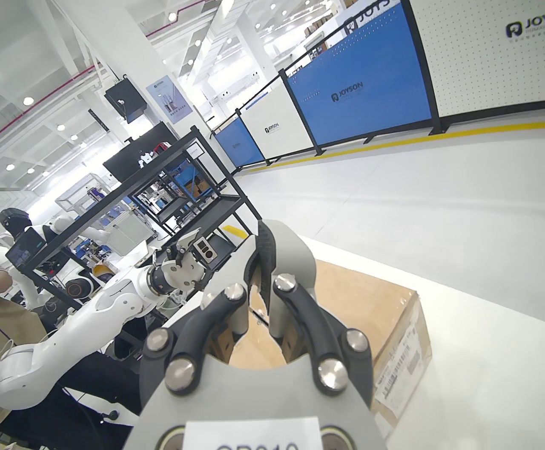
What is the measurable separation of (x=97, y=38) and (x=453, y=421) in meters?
4.57

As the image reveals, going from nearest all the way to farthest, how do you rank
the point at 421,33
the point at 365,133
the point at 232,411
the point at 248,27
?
the point at 232,411 < the point at 421,33 < the point at 365,133 < the point at 248,27

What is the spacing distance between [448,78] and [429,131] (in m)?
0.53

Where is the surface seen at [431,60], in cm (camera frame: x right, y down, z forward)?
(134.2, -135.1, 148.9)

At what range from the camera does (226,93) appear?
16.400ft

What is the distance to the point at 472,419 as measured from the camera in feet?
0.68

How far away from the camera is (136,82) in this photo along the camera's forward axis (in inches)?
114.65

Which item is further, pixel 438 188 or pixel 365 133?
pixel 365 133

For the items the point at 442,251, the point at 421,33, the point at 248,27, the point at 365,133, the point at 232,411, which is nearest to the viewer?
the point at 232,411

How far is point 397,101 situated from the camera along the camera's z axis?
1.88 m

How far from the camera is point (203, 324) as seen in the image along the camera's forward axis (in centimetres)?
7.1

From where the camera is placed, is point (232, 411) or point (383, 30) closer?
point (232, 411)

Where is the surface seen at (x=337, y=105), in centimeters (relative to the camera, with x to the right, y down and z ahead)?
(83.4, -140.3, 231.4)

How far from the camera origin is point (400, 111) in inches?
75.69

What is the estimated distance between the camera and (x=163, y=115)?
3129 millimetres

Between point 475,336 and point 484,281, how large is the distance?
84.3cm

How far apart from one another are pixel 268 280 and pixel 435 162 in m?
2.02

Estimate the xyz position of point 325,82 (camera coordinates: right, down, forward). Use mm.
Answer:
(670, -1609, 2208)

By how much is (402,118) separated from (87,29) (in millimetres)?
4248

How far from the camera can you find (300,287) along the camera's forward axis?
0.08 meters

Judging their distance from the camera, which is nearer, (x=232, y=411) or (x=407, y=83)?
(x=232, y=411)

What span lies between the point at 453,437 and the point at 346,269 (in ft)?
0.74

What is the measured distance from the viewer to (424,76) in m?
1.59
